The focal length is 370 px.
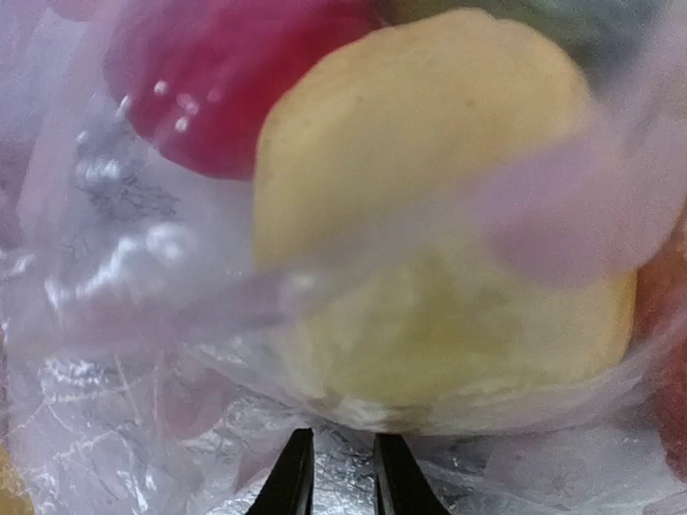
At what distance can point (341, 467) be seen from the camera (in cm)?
10.2

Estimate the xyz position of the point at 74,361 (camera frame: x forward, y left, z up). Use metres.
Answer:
(0.159, 0.140, -0.057)

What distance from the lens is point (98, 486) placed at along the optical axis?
6.01 inches

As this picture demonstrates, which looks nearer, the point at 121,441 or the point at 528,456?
the point at 528,456

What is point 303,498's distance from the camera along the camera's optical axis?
7.0cm

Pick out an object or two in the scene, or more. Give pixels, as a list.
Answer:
- pale yellow fruit (454,238)
- red fruit (215,75)

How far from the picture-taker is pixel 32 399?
169 millimetres

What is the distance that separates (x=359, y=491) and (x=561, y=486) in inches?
2.47

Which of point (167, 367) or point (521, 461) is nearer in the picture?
point (521, 461)

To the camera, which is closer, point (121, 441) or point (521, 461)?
point (521, 461)

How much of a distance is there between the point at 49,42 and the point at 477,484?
1.311ft

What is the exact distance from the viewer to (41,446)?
0.16 m

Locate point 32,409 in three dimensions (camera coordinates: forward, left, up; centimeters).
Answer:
(16.9, 19.6, -10.0)

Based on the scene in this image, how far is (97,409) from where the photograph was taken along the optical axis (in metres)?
0.15

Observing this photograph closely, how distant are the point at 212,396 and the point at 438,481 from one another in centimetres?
8.3

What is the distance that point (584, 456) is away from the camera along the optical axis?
0.08m

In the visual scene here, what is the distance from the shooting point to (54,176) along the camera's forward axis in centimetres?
17.8

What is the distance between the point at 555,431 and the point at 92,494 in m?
0.23
